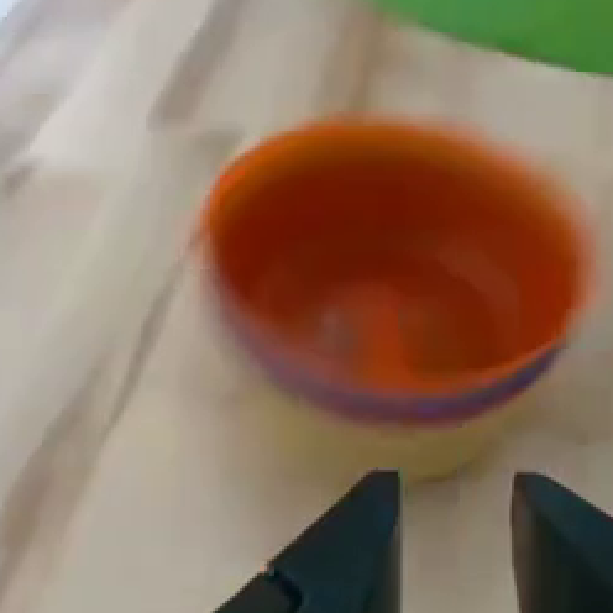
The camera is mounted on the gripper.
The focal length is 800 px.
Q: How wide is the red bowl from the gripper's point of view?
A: 5 inches
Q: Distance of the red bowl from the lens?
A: 12 inches
